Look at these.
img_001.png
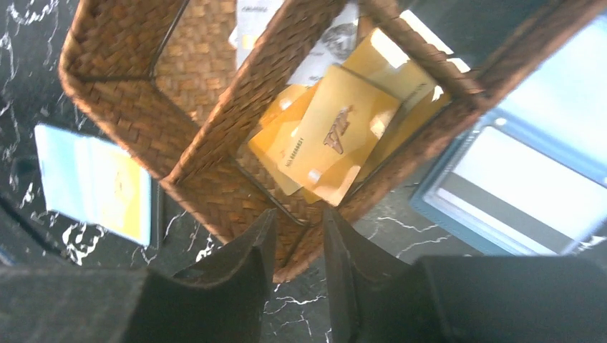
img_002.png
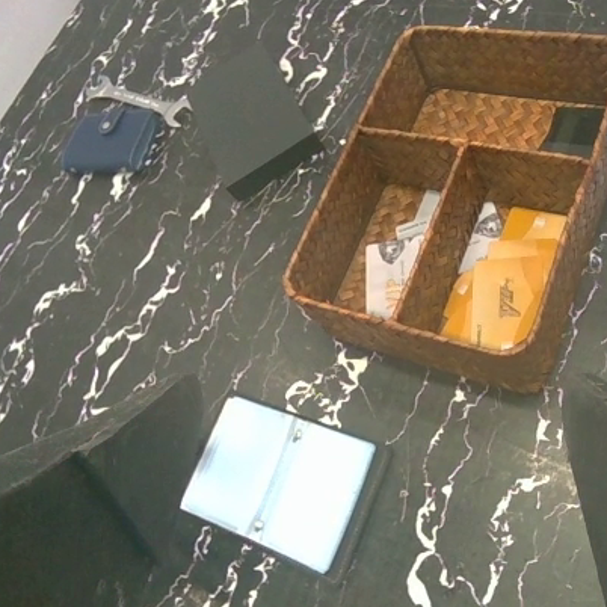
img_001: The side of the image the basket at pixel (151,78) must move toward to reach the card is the right.
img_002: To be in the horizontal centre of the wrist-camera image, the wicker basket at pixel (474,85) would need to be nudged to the left.
